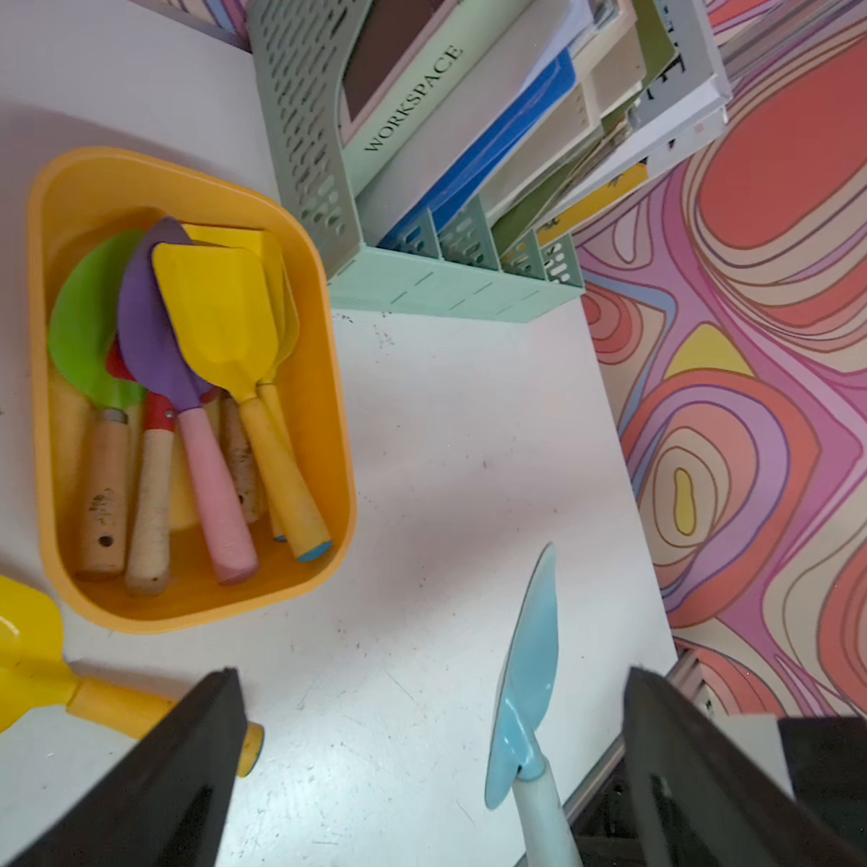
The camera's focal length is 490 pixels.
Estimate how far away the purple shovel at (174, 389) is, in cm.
27.3
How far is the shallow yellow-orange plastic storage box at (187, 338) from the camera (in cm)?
26.2
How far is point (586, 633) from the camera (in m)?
0.567
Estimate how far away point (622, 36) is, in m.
0.337
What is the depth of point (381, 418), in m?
0.436
